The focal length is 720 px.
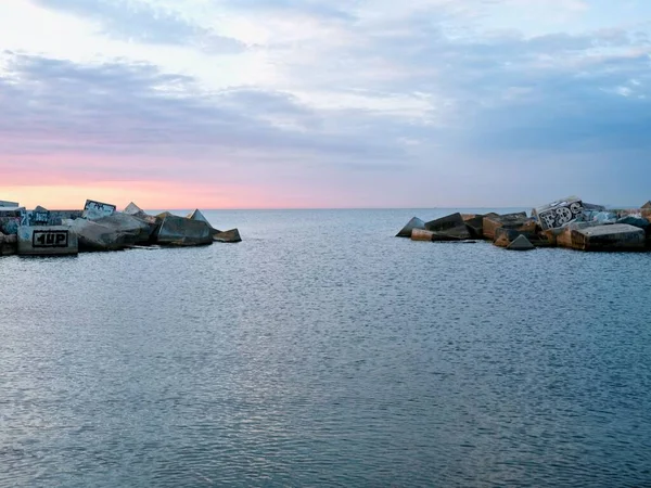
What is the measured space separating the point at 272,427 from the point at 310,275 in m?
22.0

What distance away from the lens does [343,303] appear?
22000 millimetres

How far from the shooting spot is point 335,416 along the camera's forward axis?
9648 millimetres

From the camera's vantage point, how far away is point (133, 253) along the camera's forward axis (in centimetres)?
4053

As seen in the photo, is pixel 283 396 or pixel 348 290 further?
pixel 348 290

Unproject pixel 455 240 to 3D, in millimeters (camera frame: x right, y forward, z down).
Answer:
(9177, 51125, -269)

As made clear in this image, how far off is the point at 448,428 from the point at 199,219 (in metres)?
41.5

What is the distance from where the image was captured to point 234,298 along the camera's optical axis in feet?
76.2

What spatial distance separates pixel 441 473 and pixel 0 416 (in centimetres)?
574

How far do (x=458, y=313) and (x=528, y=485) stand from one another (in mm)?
12256

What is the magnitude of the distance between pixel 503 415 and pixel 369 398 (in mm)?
1947

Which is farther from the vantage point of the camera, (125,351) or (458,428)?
(125,351)

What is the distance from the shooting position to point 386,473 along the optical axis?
7672 millimetres

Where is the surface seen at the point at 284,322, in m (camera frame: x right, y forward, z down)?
(-1.02, 18.05, 1.97)

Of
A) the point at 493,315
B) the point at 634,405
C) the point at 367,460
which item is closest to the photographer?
the point at 367,460

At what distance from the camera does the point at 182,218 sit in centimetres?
4678

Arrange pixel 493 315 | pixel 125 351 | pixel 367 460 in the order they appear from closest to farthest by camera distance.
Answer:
pixel 367 460, pixel 125 351, pixel 493 315

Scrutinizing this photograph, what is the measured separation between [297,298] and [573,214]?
1107 inches

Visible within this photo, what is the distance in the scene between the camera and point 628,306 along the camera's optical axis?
20844 mm

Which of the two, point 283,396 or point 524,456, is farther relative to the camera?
point 283,396

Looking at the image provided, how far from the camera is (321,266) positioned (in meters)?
36.6

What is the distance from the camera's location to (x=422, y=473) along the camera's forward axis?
303 inches

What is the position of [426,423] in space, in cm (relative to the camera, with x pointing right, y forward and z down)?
(132, 938, 233)
